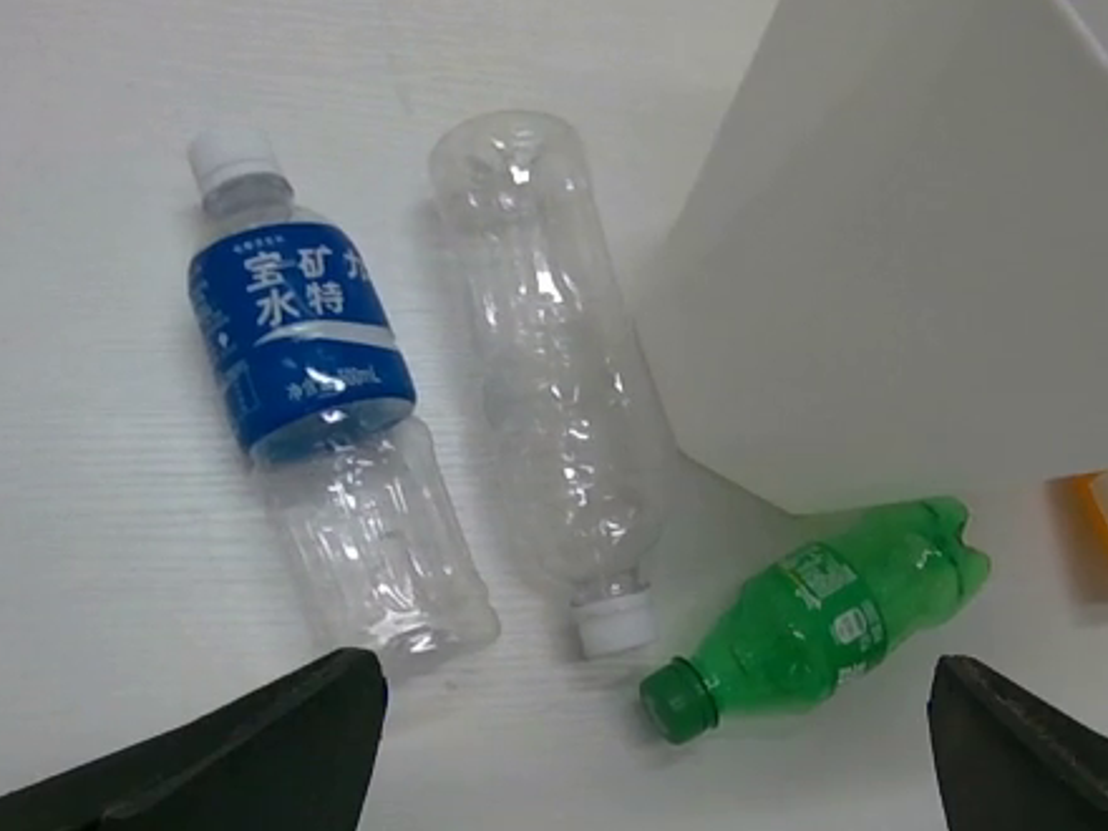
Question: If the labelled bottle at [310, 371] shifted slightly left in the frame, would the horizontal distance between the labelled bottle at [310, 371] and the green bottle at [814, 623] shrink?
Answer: no

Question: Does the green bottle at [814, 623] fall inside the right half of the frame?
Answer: yes

